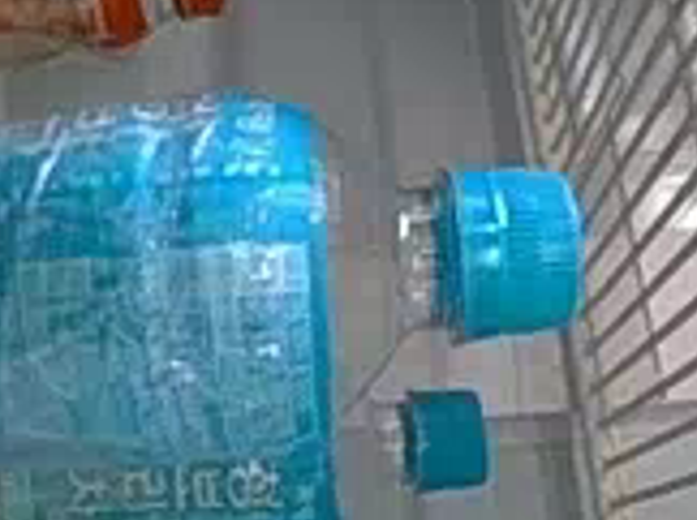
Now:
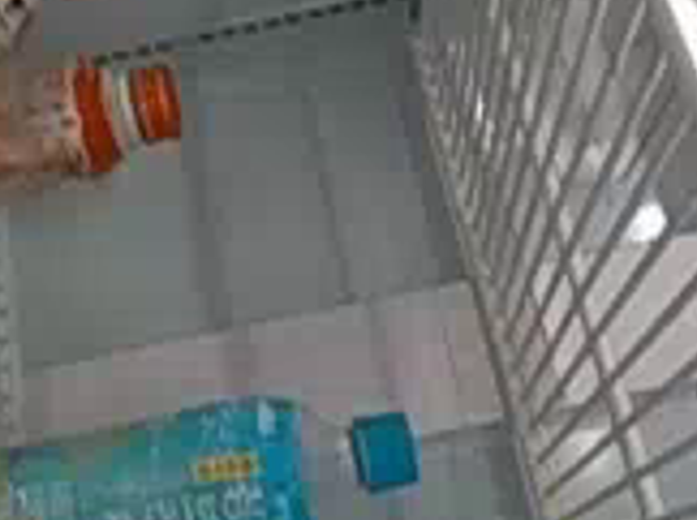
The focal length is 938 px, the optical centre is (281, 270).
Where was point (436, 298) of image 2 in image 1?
hidden
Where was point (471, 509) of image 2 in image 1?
[513, 512]
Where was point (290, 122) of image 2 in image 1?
[349, 29]
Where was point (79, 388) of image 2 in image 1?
hidden
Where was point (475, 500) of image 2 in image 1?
[519, 502]
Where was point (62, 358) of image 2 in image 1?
hidden
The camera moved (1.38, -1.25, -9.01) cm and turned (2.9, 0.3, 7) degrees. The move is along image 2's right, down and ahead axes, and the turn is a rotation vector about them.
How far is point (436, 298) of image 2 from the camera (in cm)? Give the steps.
Same point in image 1: hidden, so can't triangulate
Depth by eye ≈ 54.1 cm
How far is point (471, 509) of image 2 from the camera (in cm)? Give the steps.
Same point in image 1: (513, 512)
Lens distortion: small
Without the rotation = (513, 512) rotated by (-2.9, -0.3, -7) degrees = (542, 532)
Parallax in x = 542 - 471 = 71 px
Pixels from centre = 542 - 281 = 261 px
Depth = (focal length · move right - pixels from centre · move ahead) / parallax = (938 · 1.38 - 261 · (-9.01)) / 71 = (1294.44 - (-2351.61)) / 71 = 3646.05 / 71 = 51.4 cm
